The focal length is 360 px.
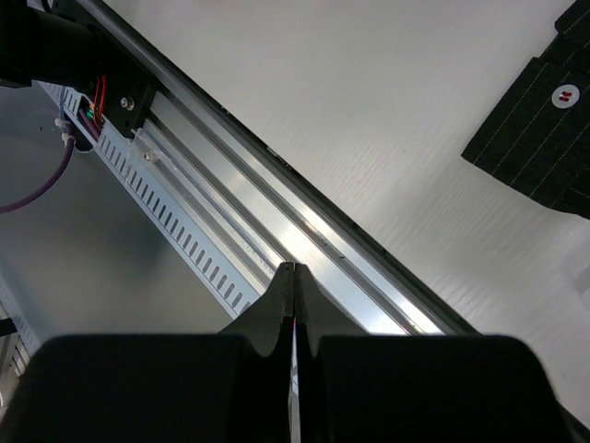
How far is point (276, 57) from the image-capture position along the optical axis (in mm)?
271

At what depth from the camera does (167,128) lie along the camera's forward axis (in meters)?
0.342

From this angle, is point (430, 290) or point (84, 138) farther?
point (84, 138)

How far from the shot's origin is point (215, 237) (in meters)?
0.320

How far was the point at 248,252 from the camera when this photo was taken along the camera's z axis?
302mm

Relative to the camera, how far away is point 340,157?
251 millimetres

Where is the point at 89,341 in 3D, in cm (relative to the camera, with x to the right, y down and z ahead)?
(-2.0, 1.1, 3.4)

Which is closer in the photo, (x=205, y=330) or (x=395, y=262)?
(x=395, y=262)

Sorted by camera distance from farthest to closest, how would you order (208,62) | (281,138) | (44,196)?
(44,196), (208,62), (281,138)

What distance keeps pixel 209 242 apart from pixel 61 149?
271 millimetres

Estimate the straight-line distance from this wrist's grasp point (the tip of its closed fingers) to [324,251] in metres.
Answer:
0.119

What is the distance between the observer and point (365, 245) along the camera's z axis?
255mm

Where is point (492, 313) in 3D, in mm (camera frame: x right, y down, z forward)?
(114, 51, 210)

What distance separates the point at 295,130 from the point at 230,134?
6.5 centimetres

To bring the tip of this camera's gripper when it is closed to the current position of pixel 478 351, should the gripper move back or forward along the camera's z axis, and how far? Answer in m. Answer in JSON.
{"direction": "back", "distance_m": 0.116}

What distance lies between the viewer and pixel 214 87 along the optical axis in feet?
1.002

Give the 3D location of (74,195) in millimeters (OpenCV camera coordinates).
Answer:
(-277, -37, 442)

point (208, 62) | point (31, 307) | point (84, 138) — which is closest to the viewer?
point (208, 62)

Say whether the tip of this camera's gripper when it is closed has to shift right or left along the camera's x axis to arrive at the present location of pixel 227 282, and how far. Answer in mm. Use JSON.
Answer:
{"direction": "left", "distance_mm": 61}

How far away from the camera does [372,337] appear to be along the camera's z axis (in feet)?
0.114

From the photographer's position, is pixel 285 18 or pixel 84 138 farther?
pixel 84 138

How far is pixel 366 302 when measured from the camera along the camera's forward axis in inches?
9.87

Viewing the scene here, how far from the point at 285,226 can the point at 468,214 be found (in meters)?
0.130

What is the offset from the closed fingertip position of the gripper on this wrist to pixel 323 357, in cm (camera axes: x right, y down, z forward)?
(0.4, -0.6, -11.3)

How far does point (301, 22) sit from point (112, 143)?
9.79 inches

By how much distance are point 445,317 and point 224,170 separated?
0.670ft

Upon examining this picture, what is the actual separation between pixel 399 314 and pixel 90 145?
0.385m
